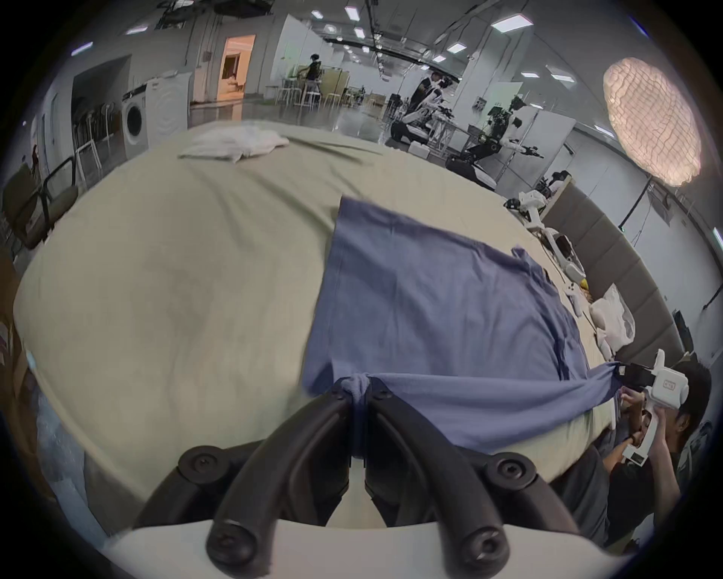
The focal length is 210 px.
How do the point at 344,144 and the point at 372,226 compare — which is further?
the point at 344,144

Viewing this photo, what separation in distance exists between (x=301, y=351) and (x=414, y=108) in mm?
4414

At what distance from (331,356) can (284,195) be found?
306mm

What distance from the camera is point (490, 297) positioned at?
1.088 ft

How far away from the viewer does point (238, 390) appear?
164 millimetres

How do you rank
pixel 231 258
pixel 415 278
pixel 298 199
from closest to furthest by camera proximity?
1. pixel 231 258
2. pixel 415 278
3. pixel 298 199

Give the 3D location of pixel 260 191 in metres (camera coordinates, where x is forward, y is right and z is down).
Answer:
(0.349, -0.194, -0.189)

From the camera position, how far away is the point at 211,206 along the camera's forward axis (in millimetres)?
293

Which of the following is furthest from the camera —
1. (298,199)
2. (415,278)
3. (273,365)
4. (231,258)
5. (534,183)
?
(534,183)

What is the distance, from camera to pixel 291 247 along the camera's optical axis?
0.284 m

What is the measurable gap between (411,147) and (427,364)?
359.2cm

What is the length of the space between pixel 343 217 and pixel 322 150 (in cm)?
38.5

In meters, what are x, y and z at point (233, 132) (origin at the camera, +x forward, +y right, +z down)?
(0.454, -0.393, -0.483)

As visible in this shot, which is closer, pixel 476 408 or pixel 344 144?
pixel 476 408

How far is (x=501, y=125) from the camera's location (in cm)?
165.9

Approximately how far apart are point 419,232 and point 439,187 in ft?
1.290

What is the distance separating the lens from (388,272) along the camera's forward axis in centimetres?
29.6

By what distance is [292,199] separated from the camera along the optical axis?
35.3 centimetres

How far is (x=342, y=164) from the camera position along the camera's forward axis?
521 mm

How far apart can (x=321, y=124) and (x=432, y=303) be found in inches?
156.97

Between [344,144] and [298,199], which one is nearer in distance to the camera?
[298,199]

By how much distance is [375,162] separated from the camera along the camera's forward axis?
602 millimetres

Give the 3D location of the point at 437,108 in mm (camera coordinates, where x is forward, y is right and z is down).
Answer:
(2708, 1330, -3215)
